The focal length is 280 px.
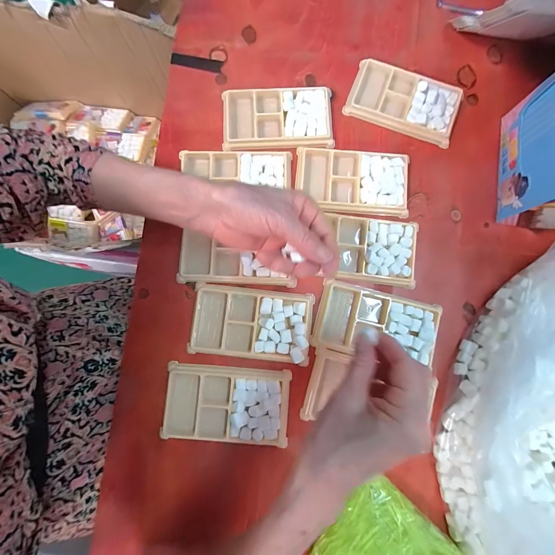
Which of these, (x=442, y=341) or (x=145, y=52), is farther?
(x=145, y=52)

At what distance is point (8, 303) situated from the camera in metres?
0.249

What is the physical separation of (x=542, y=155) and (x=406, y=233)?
0.147 m

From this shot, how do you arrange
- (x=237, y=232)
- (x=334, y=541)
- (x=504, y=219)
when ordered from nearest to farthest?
(x=237, y=232), (x=334, y=541), (x=504, y=219)

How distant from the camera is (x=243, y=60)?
1.206 feet

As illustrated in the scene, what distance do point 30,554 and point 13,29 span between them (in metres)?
0.808

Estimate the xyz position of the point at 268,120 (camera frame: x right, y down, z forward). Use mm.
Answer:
(-11, -198, 348)

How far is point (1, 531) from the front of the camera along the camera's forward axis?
20.6 cm

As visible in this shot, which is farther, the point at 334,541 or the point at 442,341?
the point at 442,341

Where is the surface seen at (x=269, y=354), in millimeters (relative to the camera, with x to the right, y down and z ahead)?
(-8, 86, 307)

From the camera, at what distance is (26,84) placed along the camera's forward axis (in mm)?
621

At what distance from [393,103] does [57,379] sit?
1.702 ft

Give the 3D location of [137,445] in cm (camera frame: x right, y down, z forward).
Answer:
(-15.2, 18.3, 29.9)

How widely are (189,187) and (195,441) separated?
10.36 inches

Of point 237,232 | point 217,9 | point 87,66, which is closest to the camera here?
point 237,232

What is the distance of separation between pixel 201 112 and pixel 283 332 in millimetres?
297

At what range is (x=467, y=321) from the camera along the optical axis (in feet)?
1.047

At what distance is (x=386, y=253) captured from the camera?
1.046ft

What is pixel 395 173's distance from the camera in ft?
1.087

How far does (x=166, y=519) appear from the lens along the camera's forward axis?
290mm

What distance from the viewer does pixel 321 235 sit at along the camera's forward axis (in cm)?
24.1

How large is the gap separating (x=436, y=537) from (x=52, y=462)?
0.395 meters

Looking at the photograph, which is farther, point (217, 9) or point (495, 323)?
point (217, 9)
